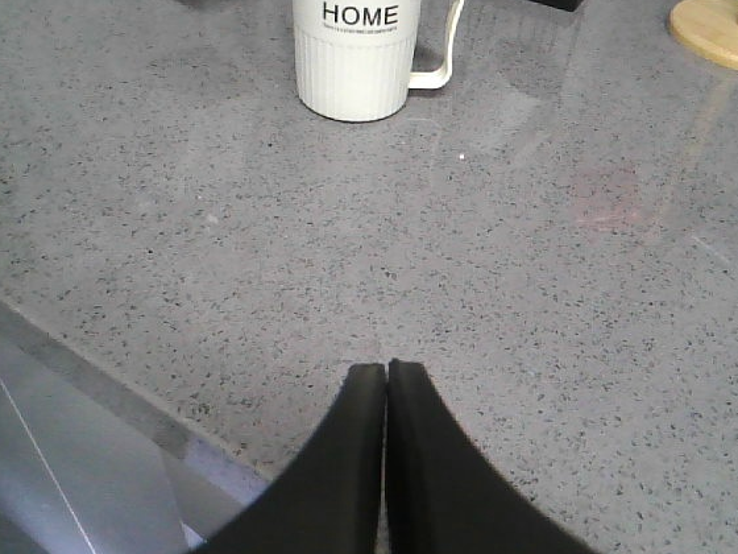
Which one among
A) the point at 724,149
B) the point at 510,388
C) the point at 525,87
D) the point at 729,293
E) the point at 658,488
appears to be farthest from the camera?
the point at 525,87

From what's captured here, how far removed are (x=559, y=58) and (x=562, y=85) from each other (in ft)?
0.14

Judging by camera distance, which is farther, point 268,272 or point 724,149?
point 724,149

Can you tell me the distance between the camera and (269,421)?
0.27 m

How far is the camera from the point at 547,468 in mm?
258

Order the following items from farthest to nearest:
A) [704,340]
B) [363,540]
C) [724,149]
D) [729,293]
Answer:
[724,149], [729,293], [704,340], [363,540]

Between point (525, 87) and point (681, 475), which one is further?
point (525, 87)

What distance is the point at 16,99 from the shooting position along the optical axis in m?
0.41

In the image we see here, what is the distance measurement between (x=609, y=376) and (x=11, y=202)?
31.4cm

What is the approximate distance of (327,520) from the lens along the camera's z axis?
0.223 feet

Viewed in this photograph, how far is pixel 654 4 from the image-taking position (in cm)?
60.2

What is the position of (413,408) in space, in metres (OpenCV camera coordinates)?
(0.006, 0.019, 0.095)

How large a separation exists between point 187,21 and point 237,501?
37.4 cm

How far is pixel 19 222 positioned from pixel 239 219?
0.361 ft

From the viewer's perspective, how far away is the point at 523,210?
373 millimetres

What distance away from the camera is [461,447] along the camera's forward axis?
84 mm

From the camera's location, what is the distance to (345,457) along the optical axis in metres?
0.08

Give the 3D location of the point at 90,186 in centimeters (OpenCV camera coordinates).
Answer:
(-15.3, -5.0, 36.2)

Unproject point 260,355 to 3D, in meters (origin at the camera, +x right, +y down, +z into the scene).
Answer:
(-0.048, 0.034, 0.288)

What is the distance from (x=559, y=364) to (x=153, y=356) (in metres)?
0.18

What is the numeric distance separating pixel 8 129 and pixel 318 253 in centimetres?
21.1

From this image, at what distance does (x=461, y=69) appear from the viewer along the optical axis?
489mm
